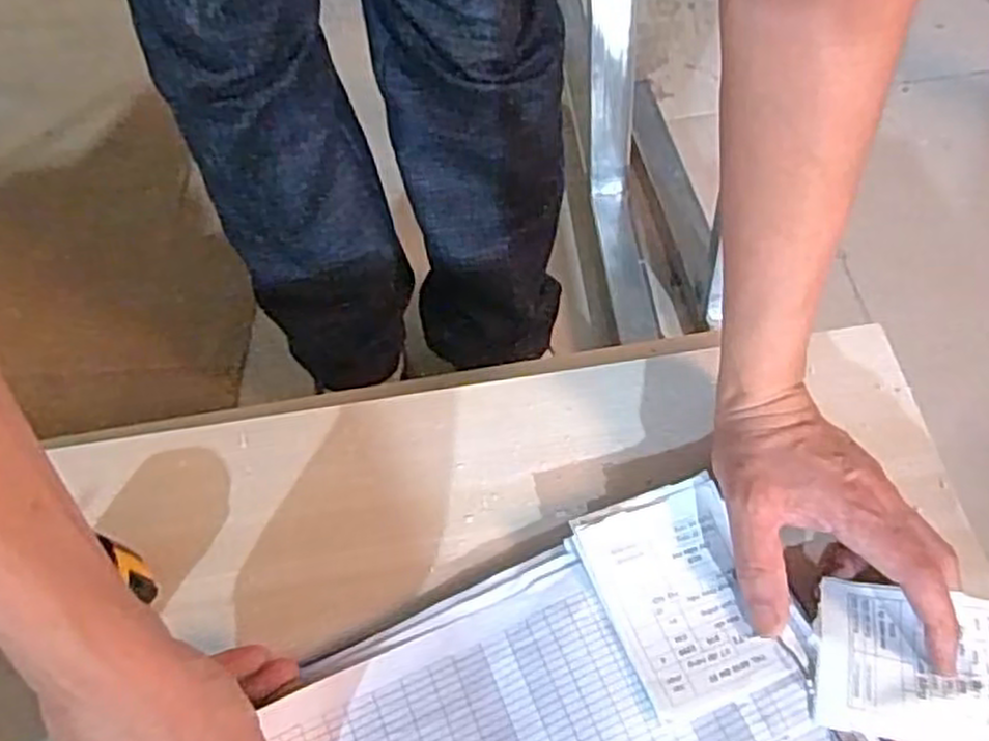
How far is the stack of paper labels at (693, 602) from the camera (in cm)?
41.6
